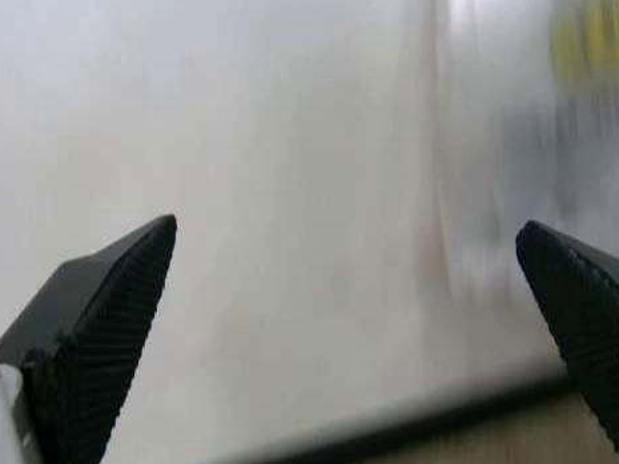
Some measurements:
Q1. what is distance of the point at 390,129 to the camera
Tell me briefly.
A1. Depth: 43.9 centimetres.

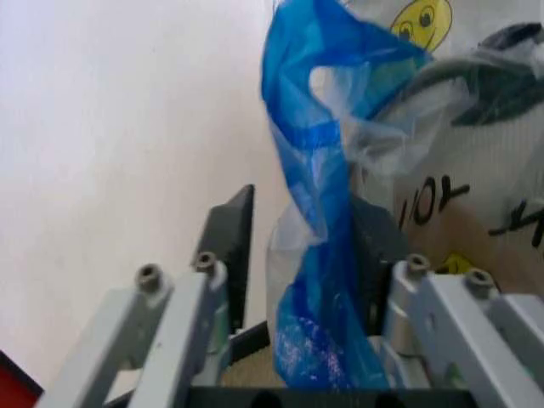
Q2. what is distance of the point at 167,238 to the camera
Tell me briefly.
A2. Depth: 47.3 centimetres.

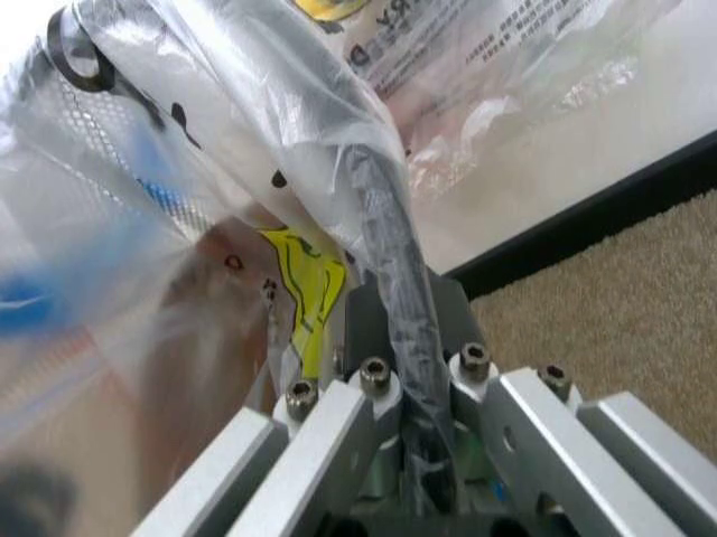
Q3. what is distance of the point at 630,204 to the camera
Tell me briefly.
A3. Depth: 39.0 centimetres.

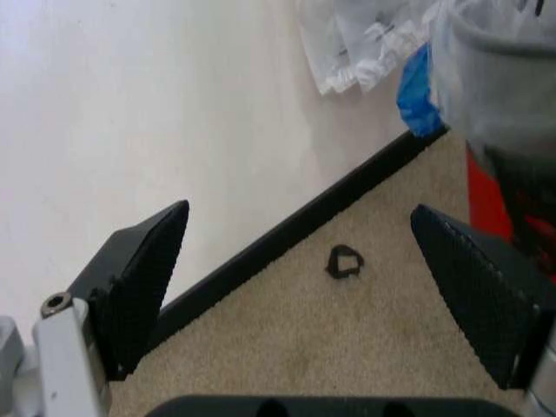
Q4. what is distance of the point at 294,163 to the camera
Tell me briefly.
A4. Depth: 50.8 centimetres.

